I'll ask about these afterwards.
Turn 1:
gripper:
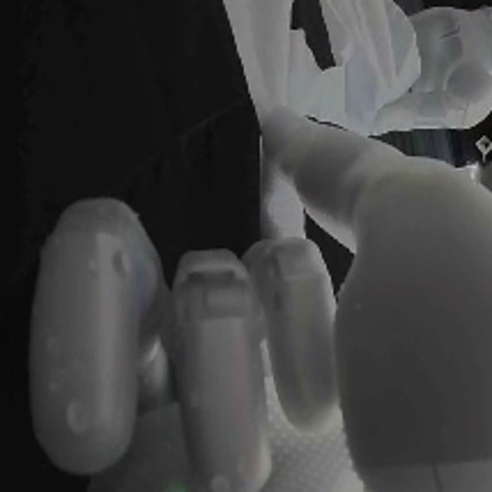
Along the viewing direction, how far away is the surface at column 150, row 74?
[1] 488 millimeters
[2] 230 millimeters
1
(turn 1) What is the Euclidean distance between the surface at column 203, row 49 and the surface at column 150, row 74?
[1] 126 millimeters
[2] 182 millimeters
1
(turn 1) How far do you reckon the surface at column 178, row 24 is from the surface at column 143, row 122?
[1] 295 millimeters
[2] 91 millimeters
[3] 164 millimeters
3
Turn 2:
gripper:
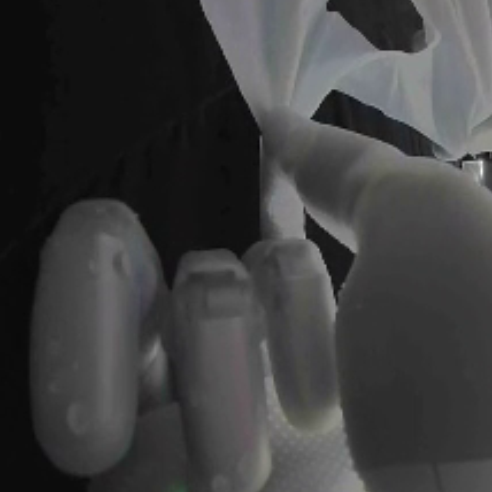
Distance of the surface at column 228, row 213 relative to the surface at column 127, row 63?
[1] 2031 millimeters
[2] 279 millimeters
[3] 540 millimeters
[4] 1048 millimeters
2
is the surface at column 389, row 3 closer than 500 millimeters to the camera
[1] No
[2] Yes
1
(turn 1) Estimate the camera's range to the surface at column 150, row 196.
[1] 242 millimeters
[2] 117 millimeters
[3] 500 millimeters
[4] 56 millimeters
3
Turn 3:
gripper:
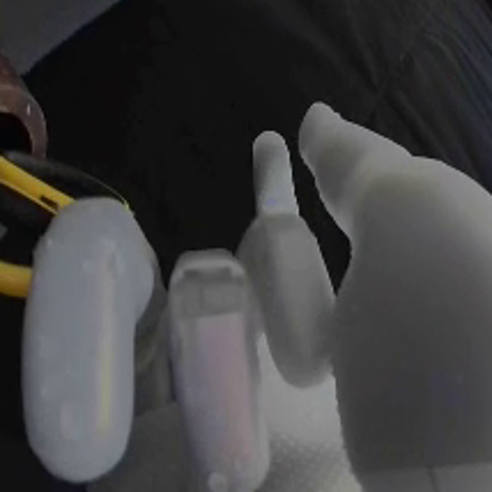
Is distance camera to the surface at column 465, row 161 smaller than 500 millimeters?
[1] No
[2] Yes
1
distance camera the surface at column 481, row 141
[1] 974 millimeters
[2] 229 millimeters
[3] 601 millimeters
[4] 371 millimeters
1
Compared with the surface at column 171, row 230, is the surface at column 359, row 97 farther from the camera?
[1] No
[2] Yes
2
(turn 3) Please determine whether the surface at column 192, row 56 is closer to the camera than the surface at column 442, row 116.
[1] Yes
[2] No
1
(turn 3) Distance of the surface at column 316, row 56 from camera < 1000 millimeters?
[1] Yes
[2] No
1
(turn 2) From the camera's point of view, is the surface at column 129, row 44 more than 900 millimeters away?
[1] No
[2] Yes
1
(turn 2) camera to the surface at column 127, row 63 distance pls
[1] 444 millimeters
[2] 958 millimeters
1
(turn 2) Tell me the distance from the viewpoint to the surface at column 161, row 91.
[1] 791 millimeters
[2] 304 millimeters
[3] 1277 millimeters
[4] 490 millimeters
4
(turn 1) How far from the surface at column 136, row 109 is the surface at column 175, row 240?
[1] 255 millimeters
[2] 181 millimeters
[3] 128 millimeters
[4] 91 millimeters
2
